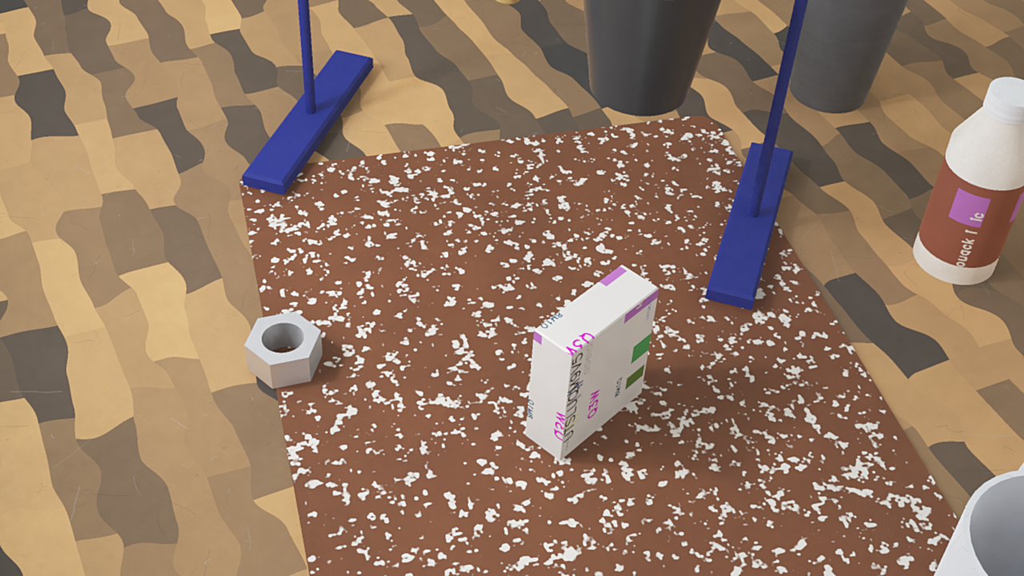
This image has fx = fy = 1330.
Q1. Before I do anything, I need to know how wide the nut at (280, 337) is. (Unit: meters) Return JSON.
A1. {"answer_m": 0.043}

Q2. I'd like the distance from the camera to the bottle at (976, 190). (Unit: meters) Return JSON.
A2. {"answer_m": 0.811}

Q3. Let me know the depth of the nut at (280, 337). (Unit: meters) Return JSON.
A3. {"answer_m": 0.785}

